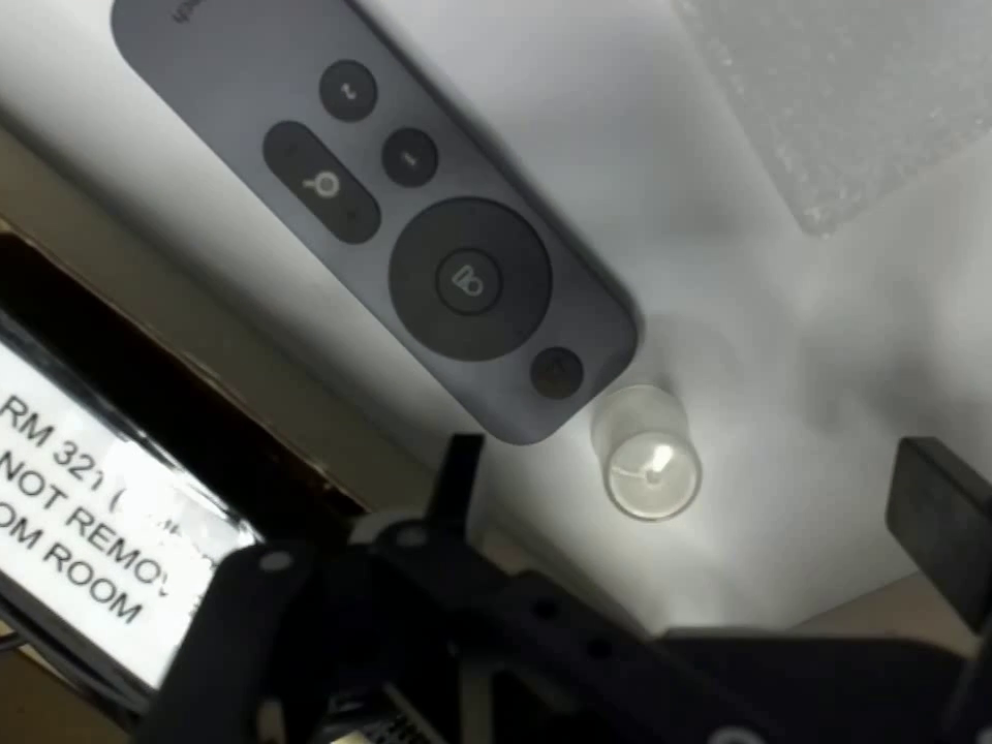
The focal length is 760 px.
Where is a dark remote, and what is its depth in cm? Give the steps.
Location: (286, 81)
Edge pixels: (307, 246), (450, 107)
Span in the image = sqrt((450 - 307)**2 + (246 - 107)**2) = 199 px
True span ~ 4.6 cm
Depth = focal length * true span / span in the image = 760 * 4.6 / 199 = 17.6 cm
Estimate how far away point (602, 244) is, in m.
0.182
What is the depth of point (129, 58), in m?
0.170
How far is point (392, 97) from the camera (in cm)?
17.1
